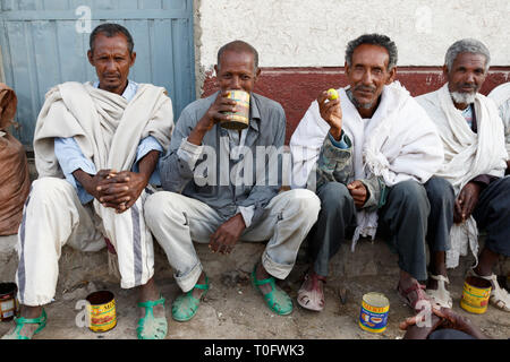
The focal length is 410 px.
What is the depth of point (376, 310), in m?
2.180
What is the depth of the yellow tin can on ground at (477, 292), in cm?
240.4
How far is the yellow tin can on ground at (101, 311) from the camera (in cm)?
213.9
